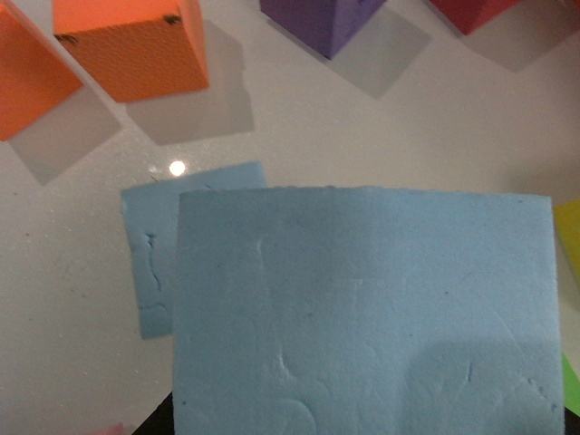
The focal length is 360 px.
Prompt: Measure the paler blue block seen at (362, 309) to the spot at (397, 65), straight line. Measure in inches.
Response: ~8.3 inches

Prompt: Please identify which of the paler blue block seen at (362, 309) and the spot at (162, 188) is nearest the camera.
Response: Looks like the paler blue block seen at (362, 309).

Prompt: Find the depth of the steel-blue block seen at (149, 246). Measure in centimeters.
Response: 14.3 centimeters from the camera.

